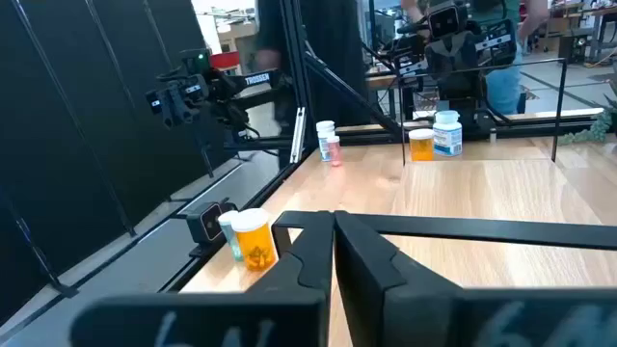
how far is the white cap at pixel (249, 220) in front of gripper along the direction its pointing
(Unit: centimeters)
23.8 cm.
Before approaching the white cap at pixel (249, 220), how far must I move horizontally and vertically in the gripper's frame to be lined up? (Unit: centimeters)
Left: 8.2 cm; down: 13.3 cm.
